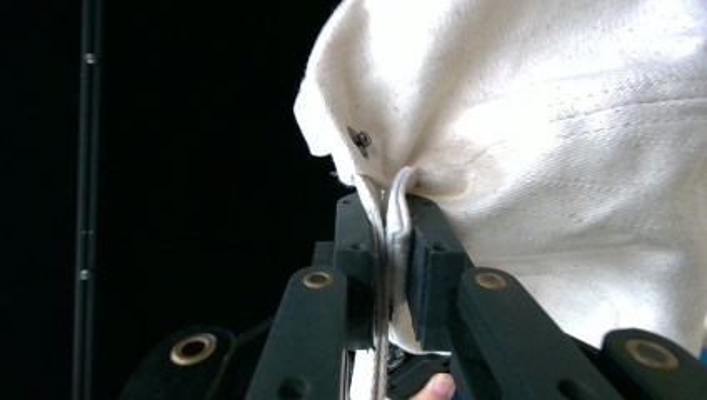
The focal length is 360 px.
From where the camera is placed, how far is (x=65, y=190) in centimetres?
90.0

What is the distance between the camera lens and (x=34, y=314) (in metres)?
0.862

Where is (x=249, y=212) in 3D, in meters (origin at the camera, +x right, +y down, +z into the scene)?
(-0.322, 0.040, 1.127)

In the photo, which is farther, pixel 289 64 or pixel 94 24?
pixel 289 64

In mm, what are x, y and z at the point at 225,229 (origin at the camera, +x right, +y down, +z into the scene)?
(-381, 89, 1088)

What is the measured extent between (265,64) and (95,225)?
68.4 cm

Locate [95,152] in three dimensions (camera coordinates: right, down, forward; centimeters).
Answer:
(-66.2, -12.1, 92.7)

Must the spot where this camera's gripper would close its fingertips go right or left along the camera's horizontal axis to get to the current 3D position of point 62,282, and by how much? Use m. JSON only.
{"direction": "left", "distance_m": 0.728}

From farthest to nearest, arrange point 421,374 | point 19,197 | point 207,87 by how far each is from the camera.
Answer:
1. point 207,87
2. point 19,197
3. point 421,374

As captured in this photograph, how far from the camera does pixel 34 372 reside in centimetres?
86.3

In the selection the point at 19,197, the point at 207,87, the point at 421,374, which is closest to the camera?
the point at 421,374

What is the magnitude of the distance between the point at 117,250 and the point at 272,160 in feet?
1.635

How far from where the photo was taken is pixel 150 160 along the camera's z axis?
0.997 m

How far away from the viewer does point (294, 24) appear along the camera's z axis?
1.242m

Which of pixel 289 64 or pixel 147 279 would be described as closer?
pixel 147 279

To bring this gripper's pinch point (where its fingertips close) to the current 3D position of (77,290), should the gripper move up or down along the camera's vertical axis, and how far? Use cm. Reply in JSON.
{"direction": "down", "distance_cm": 22.1}

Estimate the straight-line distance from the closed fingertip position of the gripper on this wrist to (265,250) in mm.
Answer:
1080

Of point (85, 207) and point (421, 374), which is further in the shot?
point (85, 207)

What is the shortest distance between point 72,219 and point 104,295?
0.210 meters

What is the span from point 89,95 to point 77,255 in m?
0.410

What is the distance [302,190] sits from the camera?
1.216m

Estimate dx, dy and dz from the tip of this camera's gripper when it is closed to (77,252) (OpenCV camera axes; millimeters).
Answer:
(-701, 127, 791)

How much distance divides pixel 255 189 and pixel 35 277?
579 mm

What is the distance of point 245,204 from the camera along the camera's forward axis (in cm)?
112.4

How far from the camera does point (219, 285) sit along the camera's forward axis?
1.065 metres

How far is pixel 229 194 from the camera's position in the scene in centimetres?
110.2

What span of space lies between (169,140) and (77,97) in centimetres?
23.1
